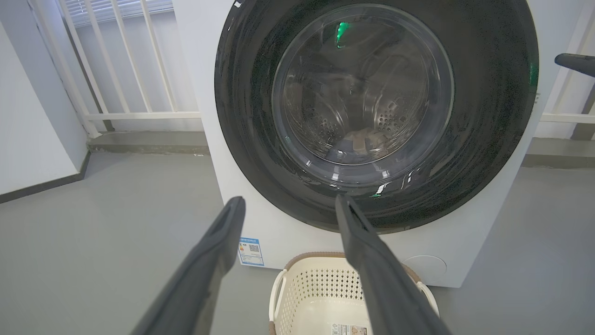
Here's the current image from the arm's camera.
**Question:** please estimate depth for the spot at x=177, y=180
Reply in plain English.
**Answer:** Around 1.034 meters.

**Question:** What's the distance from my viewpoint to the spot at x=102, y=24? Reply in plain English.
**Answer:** 0.991 meters from the camera.

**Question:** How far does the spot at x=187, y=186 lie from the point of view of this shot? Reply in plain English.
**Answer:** It's roughly 0.987 meters from the lens.

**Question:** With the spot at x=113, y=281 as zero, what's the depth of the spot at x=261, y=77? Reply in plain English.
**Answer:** Estimated -0.245 meters.

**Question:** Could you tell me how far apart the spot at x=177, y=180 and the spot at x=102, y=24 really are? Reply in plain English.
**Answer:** 0.802 meters

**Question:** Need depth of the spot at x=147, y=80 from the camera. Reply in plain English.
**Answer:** Around 1.090 meters.

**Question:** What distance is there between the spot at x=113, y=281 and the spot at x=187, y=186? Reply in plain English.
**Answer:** Roughly 0.442 meters.

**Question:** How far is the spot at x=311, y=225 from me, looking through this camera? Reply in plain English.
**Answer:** Its depth is about 0.503 meters.

